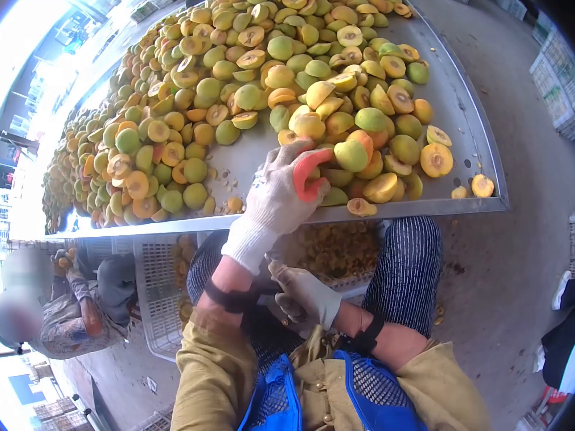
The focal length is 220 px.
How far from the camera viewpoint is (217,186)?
485 mm

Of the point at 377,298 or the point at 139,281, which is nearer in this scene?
the point at 377,298

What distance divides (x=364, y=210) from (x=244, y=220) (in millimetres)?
180

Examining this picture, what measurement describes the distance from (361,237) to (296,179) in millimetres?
458

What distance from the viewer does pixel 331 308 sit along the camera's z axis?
1.013 ft

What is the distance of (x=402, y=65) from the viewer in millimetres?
367

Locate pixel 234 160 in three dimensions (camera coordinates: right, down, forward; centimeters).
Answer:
(-11.8, -12.5, 48.5)

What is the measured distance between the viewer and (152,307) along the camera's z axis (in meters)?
0.733

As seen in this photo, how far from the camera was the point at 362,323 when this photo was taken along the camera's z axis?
29.8 centimetres

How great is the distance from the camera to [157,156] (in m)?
0.461

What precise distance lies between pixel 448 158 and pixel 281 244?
556mm

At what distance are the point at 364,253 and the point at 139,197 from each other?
662mm

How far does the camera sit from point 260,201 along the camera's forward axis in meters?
0.300

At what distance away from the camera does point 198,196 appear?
480 mm

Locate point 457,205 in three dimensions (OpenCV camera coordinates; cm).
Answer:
(29.3, -2.0, 30.0)

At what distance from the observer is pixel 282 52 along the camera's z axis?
41.8 centimetres

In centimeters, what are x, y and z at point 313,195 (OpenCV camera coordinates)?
(3.7, -2.8, 31.3)

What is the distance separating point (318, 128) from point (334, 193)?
0.376ft

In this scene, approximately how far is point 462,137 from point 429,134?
0.358 feet
